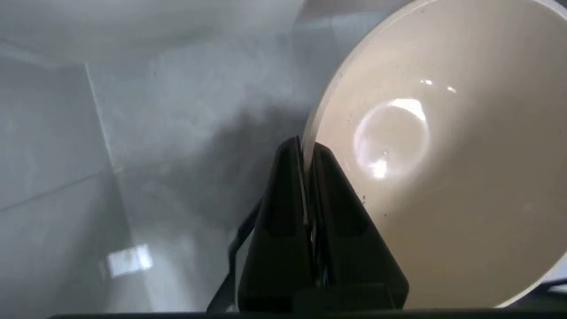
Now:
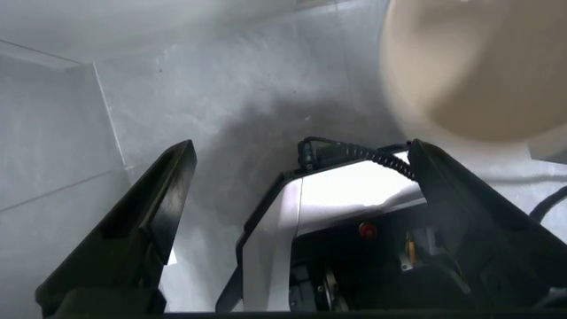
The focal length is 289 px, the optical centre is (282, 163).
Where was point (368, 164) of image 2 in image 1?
hidden
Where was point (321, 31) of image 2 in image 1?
[314, 44]
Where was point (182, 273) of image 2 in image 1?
[169, 277]
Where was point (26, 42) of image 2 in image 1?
[28, 43]
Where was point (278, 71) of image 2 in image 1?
[272, 80]
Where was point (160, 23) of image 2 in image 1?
[165, 31]
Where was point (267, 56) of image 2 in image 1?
[261, 65]
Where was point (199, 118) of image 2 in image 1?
[192, 122]
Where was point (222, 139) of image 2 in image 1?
[215, 144]
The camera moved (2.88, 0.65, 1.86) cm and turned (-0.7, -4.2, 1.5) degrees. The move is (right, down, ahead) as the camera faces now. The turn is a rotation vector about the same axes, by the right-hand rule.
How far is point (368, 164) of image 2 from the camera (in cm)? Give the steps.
Same point in image 1: hidden, so can't triangulate
Depth by eye: about 45.5 cm
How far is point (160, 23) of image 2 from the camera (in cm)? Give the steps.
Same point in image 1: (165, 31)
Lens distortion: small
With the camera's turn undone = (165, 31) rotated by (0.7, 4.2, -1.5) degrees = (185, 33)
Parallax in x = 185 - 160 = 25 px
Pixels from centre = 185 - 282 = -97 px
Depth = (focal length * move right - pixels from centre * move ahead) / parallax = (289 * 2.88 - (-97) * 1.86) / 25 = (832.32 - (-180.42)) / 25 = 1012.74 / 25 = 40.5 cm
